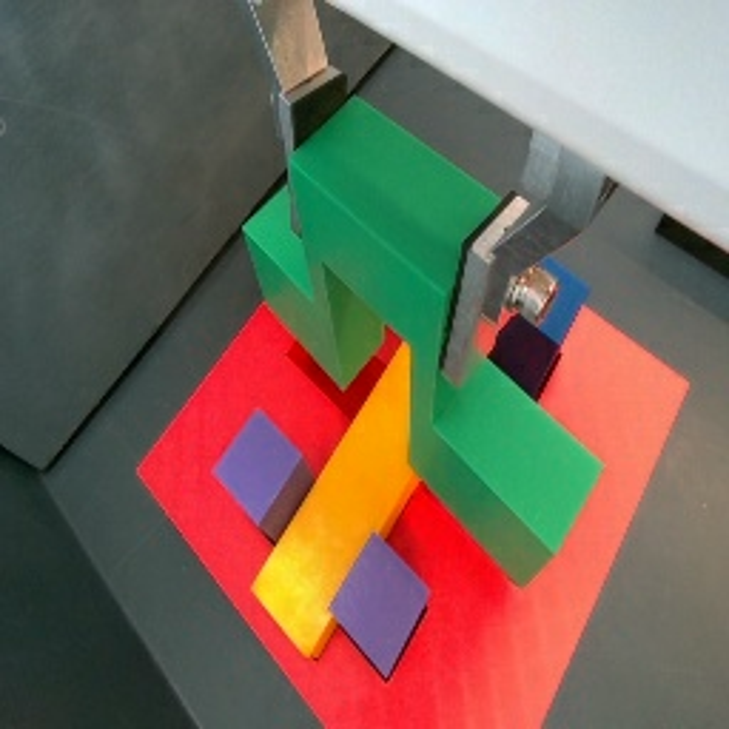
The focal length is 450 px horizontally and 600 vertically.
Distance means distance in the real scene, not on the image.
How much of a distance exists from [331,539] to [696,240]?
1.040 ft

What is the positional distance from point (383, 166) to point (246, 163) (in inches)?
10.49

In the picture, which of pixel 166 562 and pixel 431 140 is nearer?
pixel 166 562

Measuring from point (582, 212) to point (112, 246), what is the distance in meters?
0.33

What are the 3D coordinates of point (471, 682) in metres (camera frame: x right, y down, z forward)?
(0.055, 0.113, 0.211)

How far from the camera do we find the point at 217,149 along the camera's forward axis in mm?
362

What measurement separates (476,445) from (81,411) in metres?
0.30

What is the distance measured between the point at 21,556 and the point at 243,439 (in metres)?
0.17

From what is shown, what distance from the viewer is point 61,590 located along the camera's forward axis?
0.27 meters

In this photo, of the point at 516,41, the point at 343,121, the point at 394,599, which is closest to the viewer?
the point at 516,41

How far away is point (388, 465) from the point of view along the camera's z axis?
0.726ft

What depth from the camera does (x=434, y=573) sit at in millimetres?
229

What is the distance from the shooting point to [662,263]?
0.34 m

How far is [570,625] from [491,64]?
213mm

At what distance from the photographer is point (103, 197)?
324mm

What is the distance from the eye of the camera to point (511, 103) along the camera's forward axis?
6.9 centimetres

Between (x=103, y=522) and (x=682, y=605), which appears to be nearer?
(x=682, y=605)

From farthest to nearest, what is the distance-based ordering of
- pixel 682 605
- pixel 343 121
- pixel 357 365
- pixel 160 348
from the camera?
1. pixel 160 348
2. pixel 682 605
3. pixel 357 365
4. pixel 343 121

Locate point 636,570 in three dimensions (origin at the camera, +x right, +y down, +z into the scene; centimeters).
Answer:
(17.0, 9.3, 26.8)

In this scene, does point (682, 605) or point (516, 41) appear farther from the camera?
point (682, 605)

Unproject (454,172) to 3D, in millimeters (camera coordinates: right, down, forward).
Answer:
(30, -45, 138)

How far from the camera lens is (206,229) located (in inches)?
14.31

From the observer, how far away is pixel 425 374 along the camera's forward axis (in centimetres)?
15.1
